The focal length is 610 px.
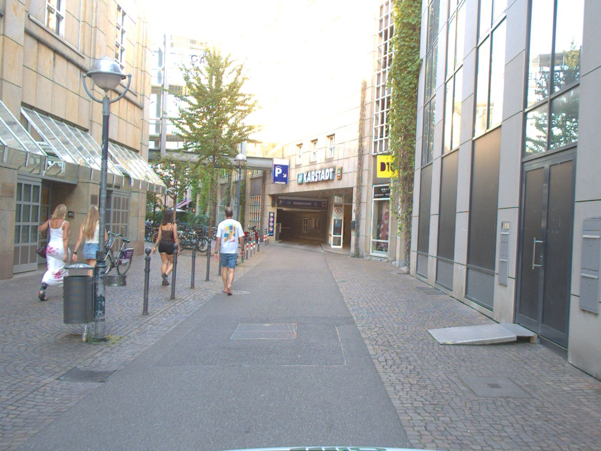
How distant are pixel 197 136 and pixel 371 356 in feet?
72.9

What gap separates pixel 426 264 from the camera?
16.8 m

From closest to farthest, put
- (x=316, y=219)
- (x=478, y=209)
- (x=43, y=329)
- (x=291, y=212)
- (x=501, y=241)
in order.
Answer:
(x=43, y=329) < (x=501, y=241) < (x=478, y=209) < (x=316, y=219) < (x=291, y=212)

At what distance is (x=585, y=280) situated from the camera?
672 cm

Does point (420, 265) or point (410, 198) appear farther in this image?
point (410, 198)

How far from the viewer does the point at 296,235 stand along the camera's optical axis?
5159 cm

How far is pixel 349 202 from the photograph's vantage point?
3525 cm

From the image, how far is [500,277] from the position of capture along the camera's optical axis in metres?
9.77

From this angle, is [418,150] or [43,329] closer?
[43,329]

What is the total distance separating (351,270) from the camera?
65.7 ft

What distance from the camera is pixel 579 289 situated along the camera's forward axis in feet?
22.4

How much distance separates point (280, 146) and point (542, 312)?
33.6 meters

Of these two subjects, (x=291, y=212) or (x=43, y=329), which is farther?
(x=291, y=212)

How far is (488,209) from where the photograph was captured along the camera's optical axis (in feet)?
35.1

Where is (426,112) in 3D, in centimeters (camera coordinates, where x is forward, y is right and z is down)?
(1788, 373, -317)

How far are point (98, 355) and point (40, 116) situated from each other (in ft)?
31.3

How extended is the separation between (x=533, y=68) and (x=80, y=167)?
35.0 feet

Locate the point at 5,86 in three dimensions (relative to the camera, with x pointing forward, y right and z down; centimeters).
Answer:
(1308, -635, -284)

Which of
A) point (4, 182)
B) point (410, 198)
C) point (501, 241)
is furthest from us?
point (410, 198)

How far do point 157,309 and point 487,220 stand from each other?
6043 mm

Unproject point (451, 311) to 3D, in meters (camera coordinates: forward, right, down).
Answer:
(10.76, 2.69, 1.45)

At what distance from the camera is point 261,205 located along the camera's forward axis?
45.5 metres

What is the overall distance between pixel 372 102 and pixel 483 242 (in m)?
18.3
